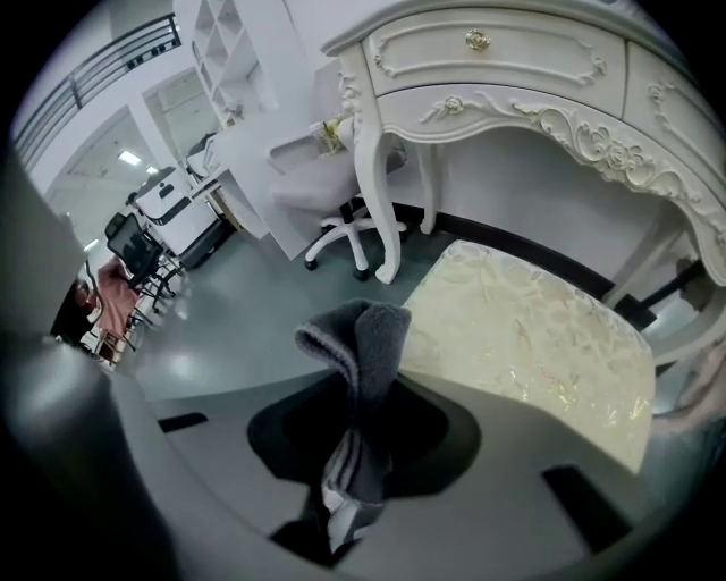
Looking through the camera, the point at (334, 372) is about 3.3 inches away.
The dark grey cloth at (360, 335) sits 3.4 inches from the camera.
In camera coordinates, the point at (255, 250) has a depth of 47.6 inches.
In this image, the depth of the chair at (335, 187) is roughly 17.1 inches.
